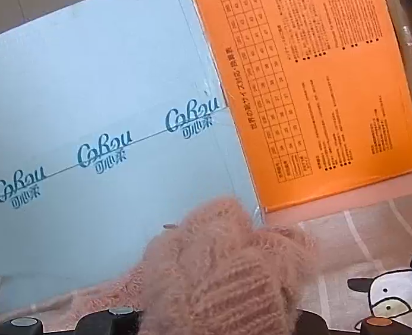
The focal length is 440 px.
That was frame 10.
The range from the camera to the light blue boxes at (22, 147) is 38.6cm.
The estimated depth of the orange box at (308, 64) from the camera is 45.7cm.
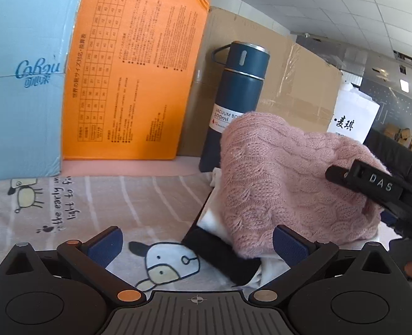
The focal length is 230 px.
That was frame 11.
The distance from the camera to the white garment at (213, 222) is 20.9cm.
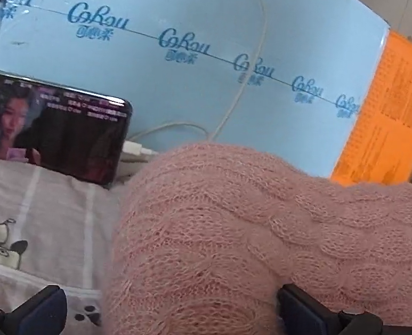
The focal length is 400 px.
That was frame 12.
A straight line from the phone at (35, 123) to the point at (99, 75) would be 7.5cm long.
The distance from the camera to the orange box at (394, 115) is 61.7cm.
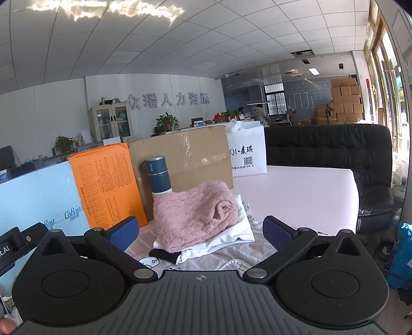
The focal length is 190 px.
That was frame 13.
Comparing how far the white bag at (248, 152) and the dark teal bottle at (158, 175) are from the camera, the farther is the white bag.
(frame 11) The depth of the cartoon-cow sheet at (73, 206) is 23.0cm.
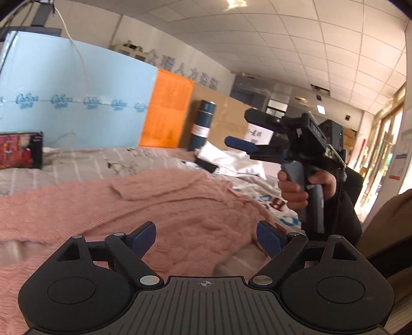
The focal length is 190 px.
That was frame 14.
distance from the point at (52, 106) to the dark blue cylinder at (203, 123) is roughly 54.9cm
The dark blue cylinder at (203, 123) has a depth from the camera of 73.4cm.
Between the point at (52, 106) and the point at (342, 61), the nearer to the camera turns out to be the point at (52, 106).
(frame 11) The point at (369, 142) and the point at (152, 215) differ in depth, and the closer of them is the point at (152, 215).
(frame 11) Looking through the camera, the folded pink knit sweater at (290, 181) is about 21.5cm away.
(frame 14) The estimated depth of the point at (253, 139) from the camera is 114.9cm.
